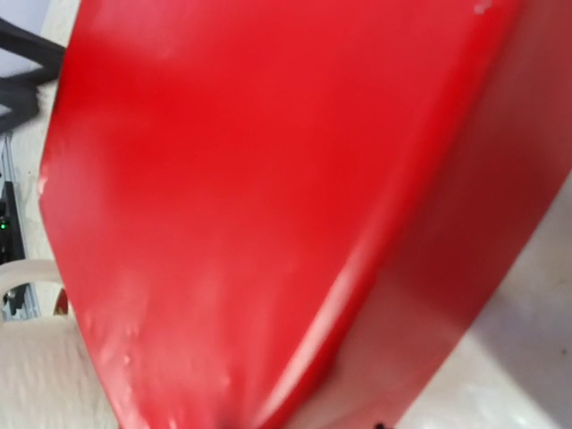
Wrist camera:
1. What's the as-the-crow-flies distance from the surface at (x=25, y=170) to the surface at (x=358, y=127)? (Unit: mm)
576 millimetres
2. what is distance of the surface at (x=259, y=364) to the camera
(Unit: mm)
80 millimetres
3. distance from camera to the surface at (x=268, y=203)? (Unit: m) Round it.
0.08 metres
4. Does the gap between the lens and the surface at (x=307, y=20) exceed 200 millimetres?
no
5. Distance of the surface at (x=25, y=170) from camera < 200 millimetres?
no
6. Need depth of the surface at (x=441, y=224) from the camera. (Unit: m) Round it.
0.07 metres
